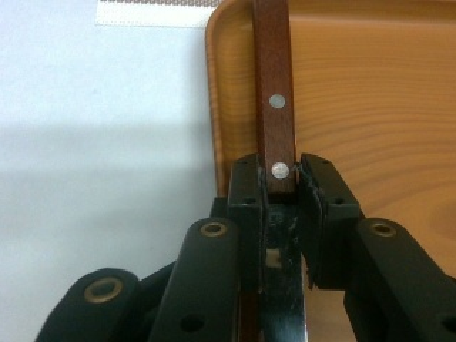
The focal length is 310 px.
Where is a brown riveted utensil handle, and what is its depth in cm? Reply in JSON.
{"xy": [268, 24], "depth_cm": 10.6}
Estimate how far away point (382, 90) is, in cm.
15.0
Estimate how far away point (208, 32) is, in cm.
13.3
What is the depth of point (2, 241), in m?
0.11
